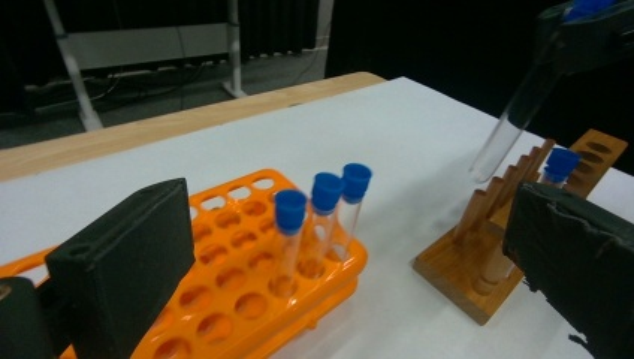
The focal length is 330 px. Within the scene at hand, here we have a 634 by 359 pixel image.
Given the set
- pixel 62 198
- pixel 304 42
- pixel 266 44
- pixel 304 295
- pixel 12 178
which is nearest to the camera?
pixel 304 295

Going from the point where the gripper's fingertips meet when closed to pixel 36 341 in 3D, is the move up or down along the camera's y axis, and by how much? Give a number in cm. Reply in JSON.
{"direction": "down", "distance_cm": 1.6}

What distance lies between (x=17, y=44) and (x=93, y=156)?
1.810m

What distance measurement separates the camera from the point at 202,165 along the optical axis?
1.177ft

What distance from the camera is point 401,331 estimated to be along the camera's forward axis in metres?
0.233

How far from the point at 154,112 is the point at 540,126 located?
1.655 metres

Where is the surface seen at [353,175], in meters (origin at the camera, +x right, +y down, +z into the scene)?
(0.020, -0.002, 0.176)

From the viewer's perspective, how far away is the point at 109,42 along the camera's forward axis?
4.630ft

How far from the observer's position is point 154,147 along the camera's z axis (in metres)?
0.375

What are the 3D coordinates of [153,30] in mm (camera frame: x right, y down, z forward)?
(-757, -691, 1488)

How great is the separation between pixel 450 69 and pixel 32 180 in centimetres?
109.1

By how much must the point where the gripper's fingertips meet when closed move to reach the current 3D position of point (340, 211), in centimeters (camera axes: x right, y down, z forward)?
(0.4, 1.1, 7.7)

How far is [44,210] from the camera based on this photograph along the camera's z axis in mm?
283

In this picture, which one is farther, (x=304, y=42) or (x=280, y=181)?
(x=304, y=42)

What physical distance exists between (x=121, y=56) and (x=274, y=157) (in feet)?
4.834

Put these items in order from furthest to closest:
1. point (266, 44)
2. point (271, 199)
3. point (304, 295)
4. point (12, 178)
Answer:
1. point (266, 44)
2. point (12, 178)
3. point (271, 199)
4. point (304, 295)

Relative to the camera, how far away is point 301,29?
2.506 m

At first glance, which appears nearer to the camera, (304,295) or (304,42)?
(304,295)

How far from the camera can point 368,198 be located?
1.138 ft

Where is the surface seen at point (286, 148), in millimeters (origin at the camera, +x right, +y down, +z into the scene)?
(-38, -39, 403)

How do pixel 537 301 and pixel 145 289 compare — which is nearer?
pixel 145 289

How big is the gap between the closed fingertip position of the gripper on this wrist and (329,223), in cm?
6.9

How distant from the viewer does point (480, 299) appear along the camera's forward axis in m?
0.244

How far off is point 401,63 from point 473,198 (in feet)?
3.543

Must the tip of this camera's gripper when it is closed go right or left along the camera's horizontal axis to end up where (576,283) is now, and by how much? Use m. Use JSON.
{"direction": "right", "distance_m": 0.043}

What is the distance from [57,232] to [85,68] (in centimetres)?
150.1

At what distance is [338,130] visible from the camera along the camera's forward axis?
454 mm
